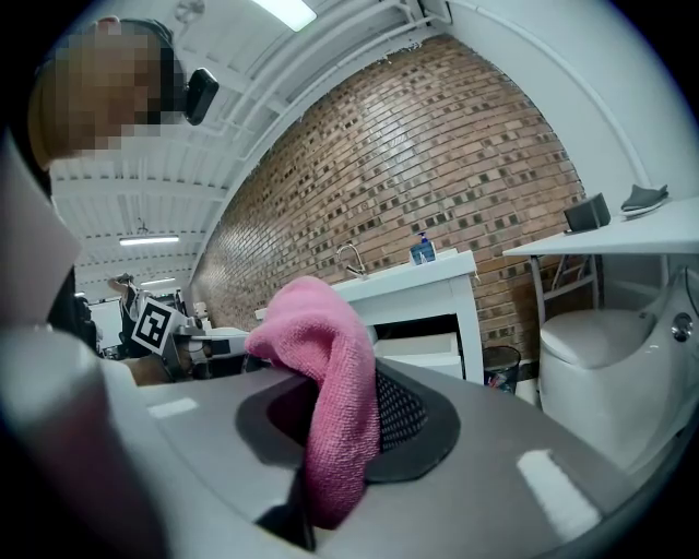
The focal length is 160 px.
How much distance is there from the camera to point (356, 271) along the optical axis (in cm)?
90.0

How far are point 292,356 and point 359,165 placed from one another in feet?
3.877

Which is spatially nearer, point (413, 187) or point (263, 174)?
point (413, 187)

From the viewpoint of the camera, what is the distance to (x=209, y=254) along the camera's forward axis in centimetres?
299.7

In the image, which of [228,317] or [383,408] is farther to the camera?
[228,317]

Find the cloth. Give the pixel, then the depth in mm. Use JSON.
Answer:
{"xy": [327, 392], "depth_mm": 73}

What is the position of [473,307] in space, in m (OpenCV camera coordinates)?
(0.307, 0.080, 0.357)

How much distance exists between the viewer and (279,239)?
1476 millimetres

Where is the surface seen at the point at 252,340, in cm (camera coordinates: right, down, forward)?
(-5.7, 3.7, 8.3)

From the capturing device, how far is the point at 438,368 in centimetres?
22.5

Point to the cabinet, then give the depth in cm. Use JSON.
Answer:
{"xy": [419, 295], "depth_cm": 43.1}

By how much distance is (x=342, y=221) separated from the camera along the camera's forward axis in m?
1.089

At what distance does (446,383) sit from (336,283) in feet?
3.675

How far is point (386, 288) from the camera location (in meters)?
0.442

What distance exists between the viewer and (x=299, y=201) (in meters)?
1.277

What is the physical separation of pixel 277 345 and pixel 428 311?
0.432 m

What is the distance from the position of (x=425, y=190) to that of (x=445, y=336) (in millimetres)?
749

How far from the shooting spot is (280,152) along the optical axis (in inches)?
53.82
